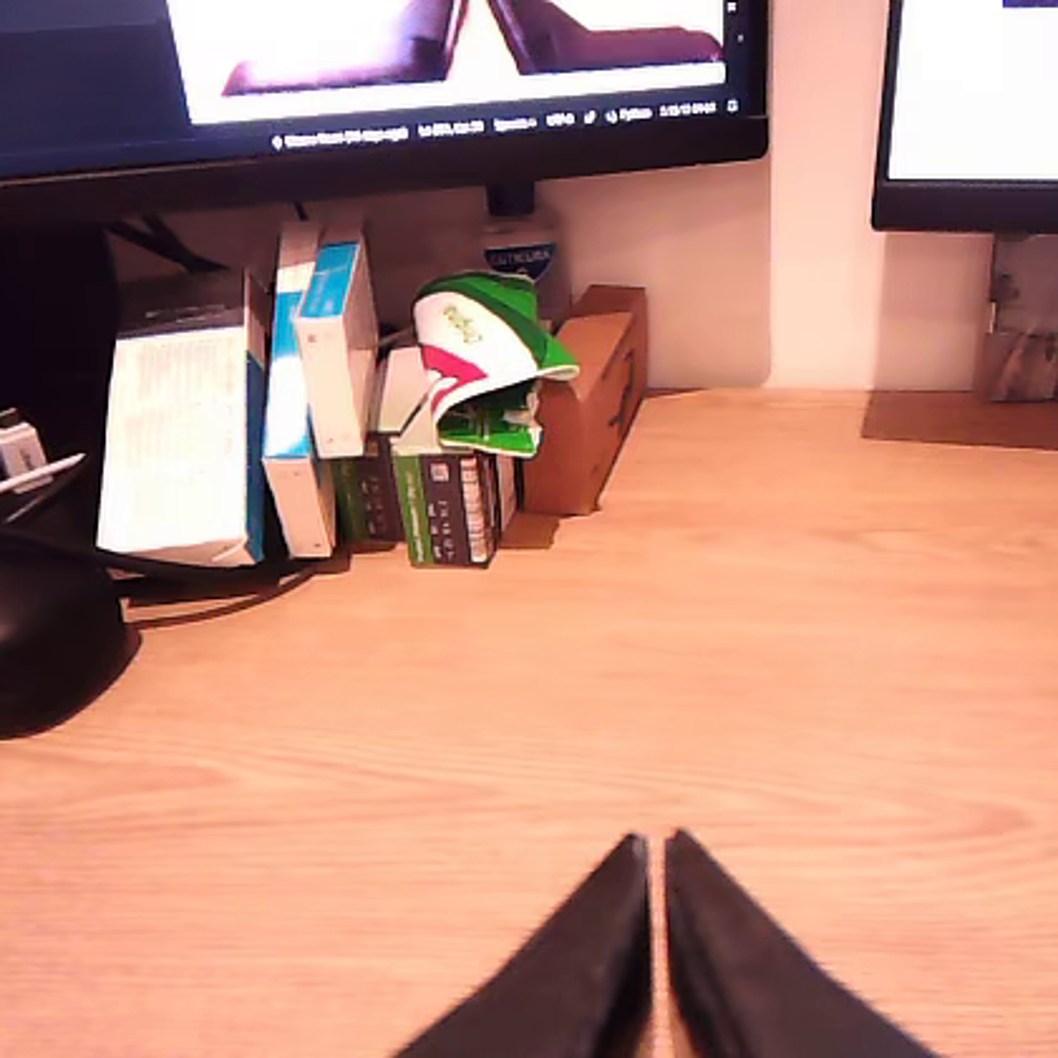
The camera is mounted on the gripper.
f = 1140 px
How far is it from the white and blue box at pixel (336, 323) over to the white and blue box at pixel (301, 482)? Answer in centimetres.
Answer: 5.6 centimeters.
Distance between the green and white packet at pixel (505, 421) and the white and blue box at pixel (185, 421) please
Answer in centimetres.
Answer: 12.0 centimeters.
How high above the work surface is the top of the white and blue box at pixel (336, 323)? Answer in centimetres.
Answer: 10.2 centimeters.
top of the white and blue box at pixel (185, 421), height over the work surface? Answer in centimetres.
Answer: 8.2 centimeters.
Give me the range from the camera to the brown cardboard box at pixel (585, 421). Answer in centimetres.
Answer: 45.3 centimeters.
